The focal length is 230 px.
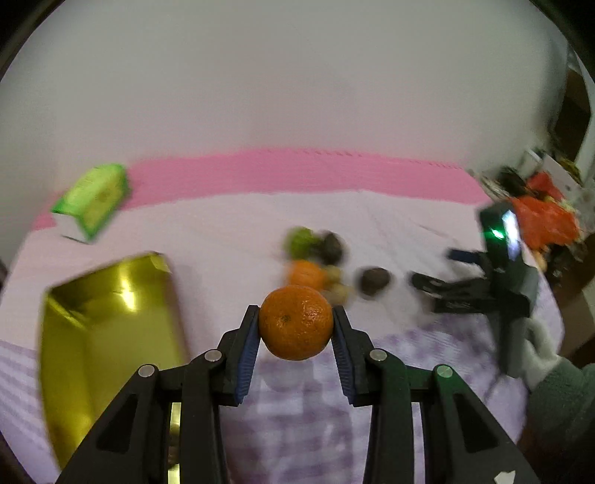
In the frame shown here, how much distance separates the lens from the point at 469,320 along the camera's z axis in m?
0.24

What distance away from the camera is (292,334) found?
0.332ft

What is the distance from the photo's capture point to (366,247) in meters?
0.30

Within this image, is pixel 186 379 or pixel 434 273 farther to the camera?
pixel 434 273

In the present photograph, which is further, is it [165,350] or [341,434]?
[165,350]

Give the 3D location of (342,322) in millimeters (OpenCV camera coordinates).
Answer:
(21, 32, 101)

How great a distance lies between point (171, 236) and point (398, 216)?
0.35m

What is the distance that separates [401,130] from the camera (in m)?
0.46

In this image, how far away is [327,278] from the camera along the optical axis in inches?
9.42

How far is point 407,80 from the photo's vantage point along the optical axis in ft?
1.17

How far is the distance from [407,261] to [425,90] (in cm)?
43.0

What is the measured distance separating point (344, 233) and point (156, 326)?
0.27 m

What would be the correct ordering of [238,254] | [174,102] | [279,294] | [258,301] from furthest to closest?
[174,102] → [238,254] → [258,301] → [279,294]

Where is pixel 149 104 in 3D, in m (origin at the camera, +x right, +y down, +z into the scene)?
(-0.276, -0.280, 0.296)

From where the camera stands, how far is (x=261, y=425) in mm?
155

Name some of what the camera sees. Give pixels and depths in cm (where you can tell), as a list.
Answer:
- orange mandarin (296, 322): 10.3 cm
- open toffee tin (100, 335)

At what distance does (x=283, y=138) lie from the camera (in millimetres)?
430

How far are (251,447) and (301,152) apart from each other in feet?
1.64
